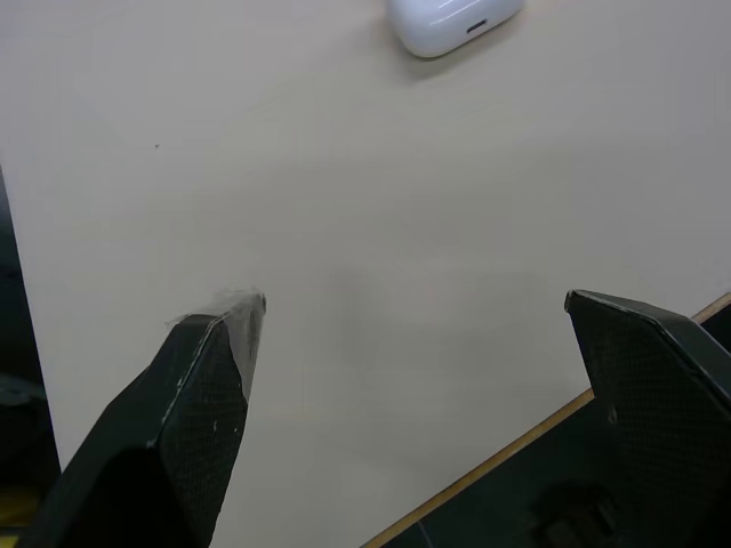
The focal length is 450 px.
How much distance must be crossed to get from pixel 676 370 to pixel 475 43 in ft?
0.470

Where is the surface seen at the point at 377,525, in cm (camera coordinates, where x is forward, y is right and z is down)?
(11.2, 0.4, 6.2)

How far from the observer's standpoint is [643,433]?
0.072 meters

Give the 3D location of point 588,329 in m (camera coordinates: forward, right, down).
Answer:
(0.090, 0.045, 0.010)

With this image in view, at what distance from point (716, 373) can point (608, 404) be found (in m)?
0.024

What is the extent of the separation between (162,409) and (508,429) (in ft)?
0.271

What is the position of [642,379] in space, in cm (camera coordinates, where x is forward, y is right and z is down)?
(7.3, 4.6, 1.7)

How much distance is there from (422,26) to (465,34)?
1.6 centimetres

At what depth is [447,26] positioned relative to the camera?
160 millimetres

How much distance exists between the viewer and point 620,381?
7.8 cm

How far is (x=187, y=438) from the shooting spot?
0.206 ft

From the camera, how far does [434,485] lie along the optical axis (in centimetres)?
11.3

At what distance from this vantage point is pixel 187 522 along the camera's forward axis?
62mm

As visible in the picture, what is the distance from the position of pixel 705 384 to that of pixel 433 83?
14.0cm

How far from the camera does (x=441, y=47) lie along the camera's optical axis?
0.535 feet

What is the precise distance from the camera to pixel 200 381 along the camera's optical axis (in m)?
0.066

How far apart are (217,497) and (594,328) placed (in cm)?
7.5

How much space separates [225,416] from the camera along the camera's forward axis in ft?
0.249
